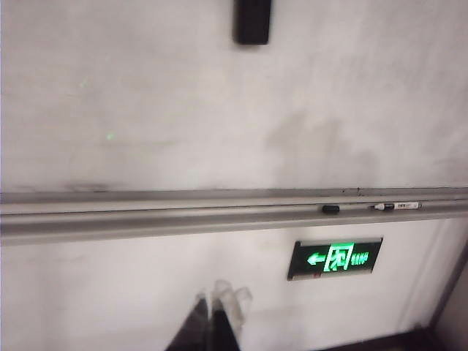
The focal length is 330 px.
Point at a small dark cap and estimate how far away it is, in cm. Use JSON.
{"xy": [330, 209], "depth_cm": 67.9}
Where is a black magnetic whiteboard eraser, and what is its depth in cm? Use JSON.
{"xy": [252, 20], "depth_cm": 47.8}
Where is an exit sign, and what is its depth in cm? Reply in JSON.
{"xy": [334, 257], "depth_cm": 124.6}
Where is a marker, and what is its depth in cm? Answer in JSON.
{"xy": [395, 207], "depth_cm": 73.6}
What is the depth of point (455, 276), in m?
1.542
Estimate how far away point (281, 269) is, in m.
1.183
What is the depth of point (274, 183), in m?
0.647
